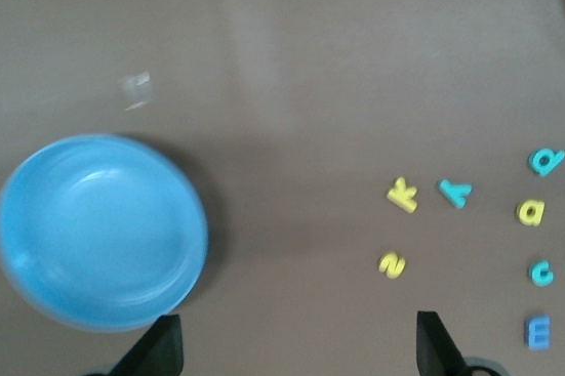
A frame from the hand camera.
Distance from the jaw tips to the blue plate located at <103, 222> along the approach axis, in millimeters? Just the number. 237
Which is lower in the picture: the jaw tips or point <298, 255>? the jaw tips
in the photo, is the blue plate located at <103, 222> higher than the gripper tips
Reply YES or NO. YES
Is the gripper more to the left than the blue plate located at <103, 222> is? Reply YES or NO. NO
